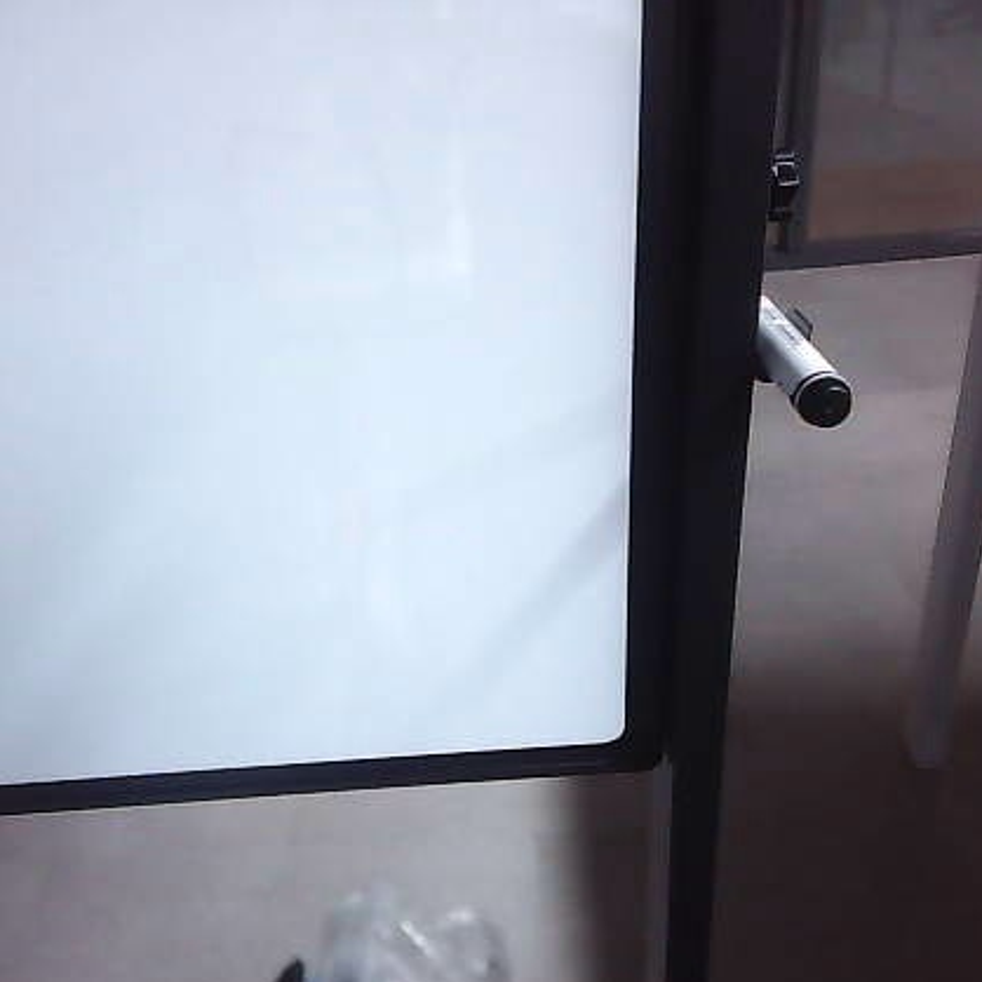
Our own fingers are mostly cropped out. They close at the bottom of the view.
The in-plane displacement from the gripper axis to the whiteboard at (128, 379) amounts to 98mm left and 57mm down.
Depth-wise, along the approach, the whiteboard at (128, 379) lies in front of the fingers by 280mm.
